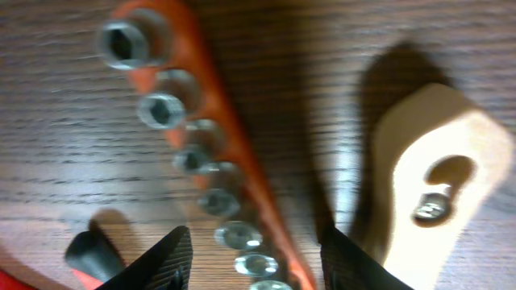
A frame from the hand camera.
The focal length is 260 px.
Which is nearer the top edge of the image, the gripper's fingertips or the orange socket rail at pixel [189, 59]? The orange socket rail at pixel [189, 59].
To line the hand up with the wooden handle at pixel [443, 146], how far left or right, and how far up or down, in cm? Right by 4 cm / up by 5 cm.
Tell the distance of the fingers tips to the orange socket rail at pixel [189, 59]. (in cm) 7 cm.
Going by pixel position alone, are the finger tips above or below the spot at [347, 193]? Below.
